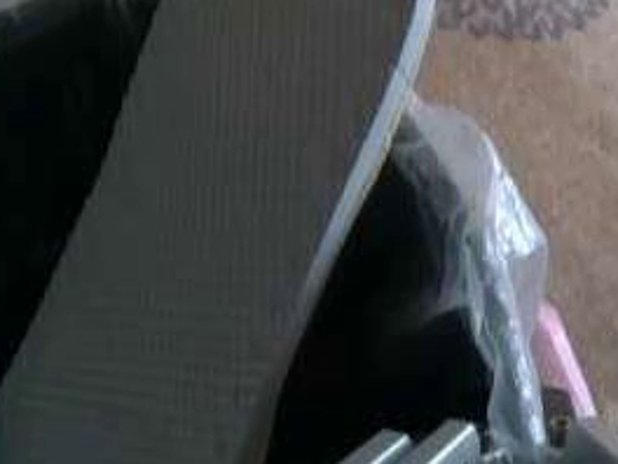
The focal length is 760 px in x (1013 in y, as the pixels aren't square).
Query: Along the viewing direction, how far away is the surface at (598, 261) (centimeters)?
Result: 67.4cm
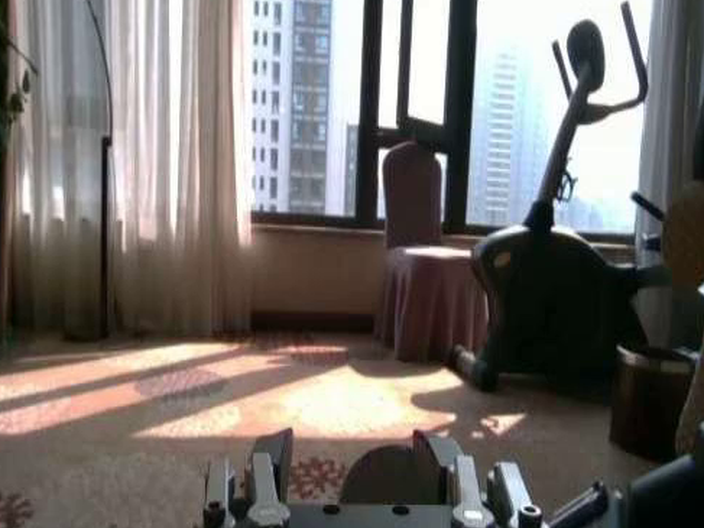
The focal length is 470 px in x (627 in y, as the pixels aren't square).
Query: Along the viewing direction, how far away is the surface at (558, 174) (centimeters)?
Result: 227.5cm
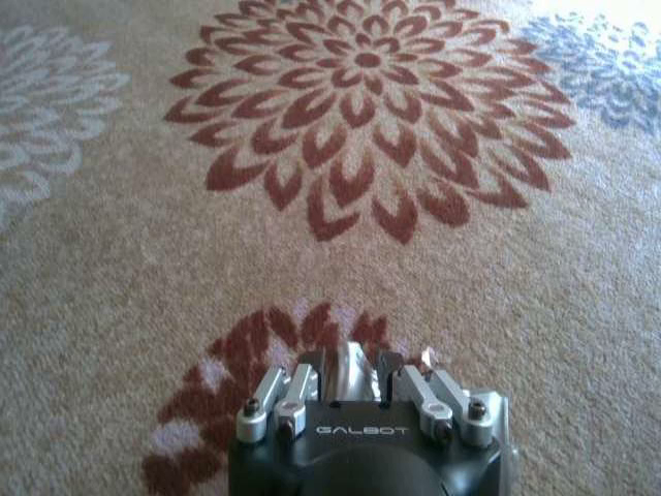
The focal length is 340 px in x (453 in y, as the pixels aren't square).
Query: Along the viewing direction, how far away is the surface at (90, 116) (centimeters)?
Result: 41.9cm
